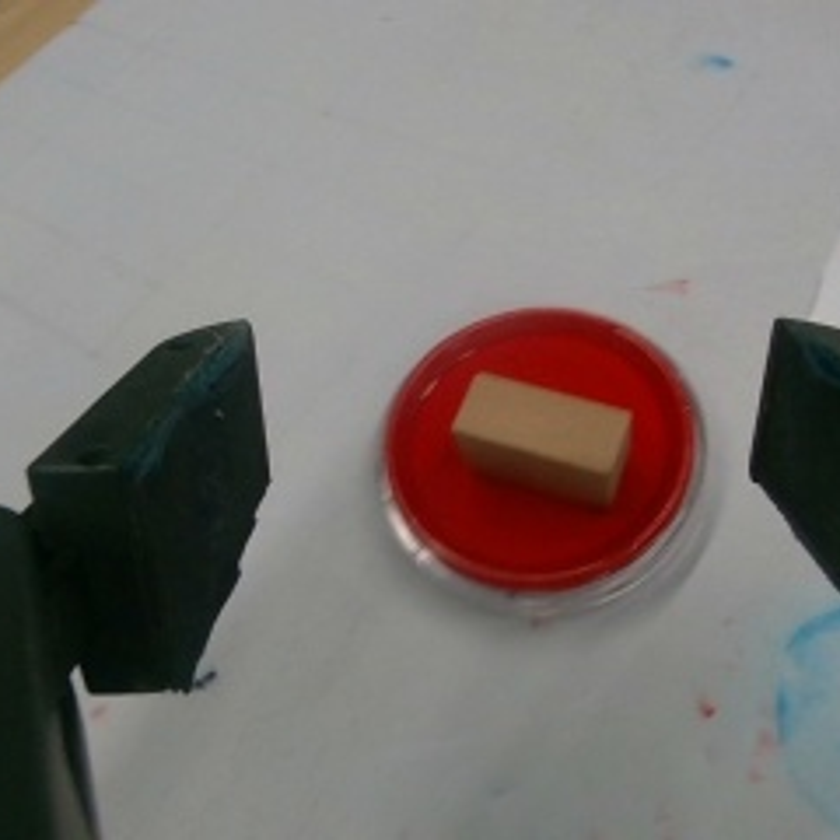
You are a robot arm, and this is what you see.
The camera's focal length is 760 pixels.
which one is shorter in length in real life, the wooden block located at x=540, y=439 or the red dish located at x=519, y=540? -> the wooden block
From the red dish located at x=519, y=540, in which camera directions and by how much does the wooden block located at x=540, y=439 lie? Left/right, up/down, forward/back please. (Unit: centimeters) -> right 0.4cm, then up 2.3cm, then back 1.4cm
